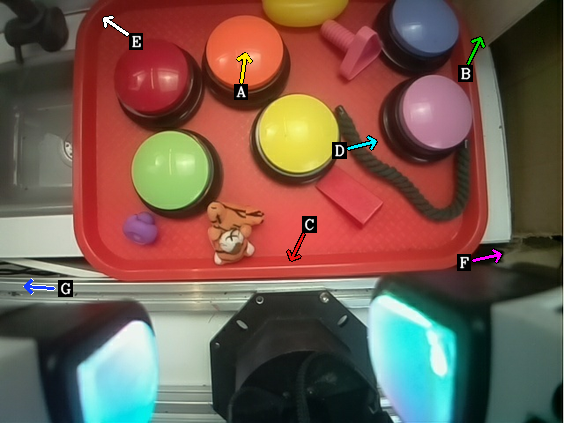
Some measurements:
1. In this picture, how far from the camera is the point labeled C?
approx. 280 mm
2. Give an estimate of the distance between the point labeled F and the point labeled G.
approx. 512 mm
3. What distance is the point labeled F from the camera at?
approx. 309 mm
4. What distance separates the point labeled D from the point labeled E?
approx. 321 mm
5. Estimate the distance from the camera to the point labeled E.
approx. 295 mm
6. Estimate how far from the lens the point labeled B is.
approx. 294 mm
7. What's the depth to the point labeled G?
approx. 279 mm
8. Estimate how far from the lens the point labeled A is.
approx. 261 mm
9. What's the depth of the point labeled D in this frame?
approx. 292 mm
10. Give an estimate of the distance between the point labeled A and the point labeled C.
approx. 195 mm
